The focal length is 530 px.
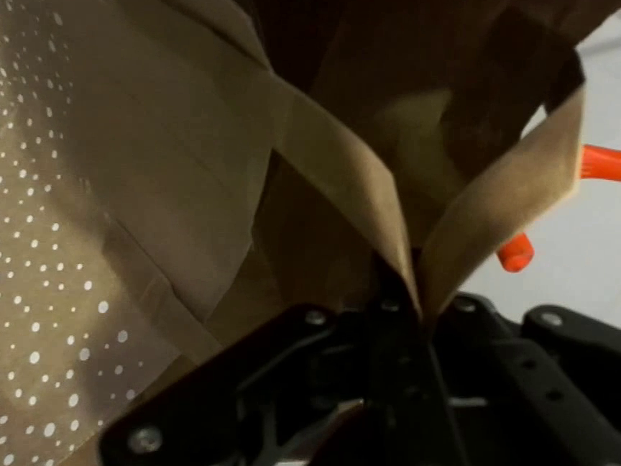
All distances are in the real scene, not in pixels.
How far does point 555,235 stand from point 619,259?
2.80 inches

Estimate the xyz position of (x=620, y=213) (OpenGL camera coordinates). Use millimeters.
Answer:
(332, 20, -567)

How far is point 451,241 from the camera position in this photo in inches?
5.35

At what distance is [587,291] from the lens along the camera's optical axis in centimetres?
58.5

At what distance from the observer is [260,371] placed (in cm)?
10.2

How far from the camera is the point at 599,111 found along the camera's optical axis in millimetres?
582

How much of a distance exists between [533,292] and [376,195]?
549 millimetres

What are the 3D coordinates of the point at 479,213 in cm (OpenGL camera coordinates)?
(4.2, 0.5, -13.1)

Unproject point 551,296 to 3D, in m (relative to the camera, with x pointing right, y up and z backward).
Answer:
(0.278, -0.074, -0.610)

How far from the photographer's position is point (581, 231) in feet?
1.944

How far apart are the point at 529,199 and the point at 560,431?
5.9cm

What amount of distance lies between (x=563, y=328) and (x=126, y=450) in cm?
9.3

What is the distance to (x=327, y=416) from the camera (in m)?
0.124

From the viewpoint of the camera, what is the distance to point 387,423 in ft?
0.264

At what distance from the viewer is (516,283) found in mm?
639

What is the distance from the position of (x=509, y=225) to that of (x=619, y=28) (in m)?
0.575

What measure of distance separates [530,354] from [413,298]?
0.038 meters

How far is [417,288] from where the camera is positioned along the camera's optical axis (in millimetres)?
144
